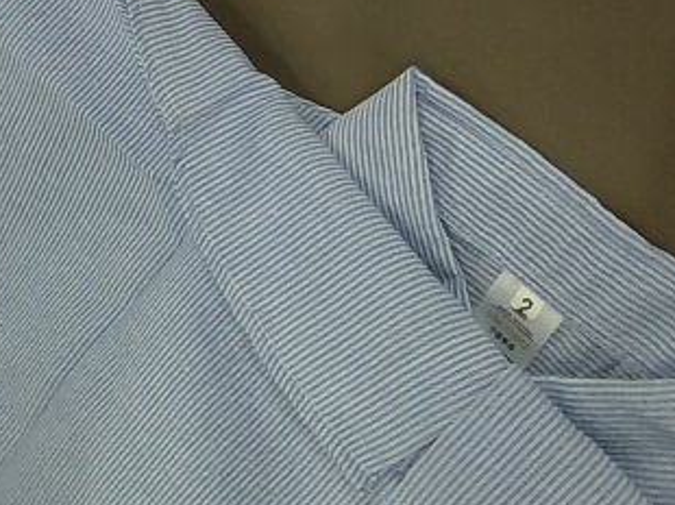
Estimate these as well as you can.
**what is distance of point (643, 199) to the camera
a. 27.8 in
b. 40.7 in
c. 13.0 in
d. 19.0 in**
c

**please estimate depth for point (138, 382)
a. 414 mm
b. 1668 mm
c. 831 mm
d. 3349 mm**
a

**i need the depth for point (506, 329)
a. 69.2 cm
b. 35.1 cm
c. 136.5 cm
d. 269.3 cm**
b

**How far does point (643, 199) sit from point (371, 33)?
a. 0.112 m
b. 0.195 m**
a

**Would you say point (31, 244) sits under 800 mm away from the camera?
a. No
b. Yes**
b

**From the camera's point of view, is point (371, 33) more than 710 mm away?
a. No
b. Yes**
a

